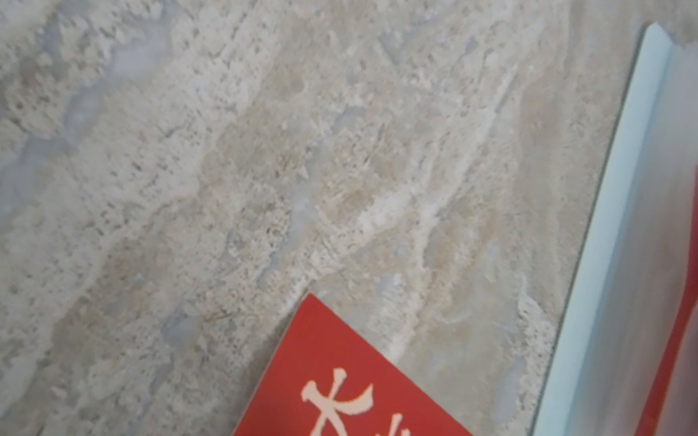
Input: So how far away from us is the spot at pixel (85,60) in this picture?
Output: 83 millimeters
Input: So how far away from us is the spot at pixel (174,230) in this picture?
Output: 92 millimeters
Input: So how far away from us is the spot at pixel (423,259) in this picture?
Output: 131 millimeters
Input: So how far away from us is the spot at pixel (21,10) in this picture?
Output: 77 millimeters
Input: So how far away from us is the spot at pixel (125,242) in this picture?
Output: 86 millimeters
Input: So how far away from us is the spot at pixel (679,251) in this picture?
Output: 176 millimeters
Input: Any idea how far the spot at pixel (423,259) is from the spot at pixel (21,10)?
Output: 109 millimeters
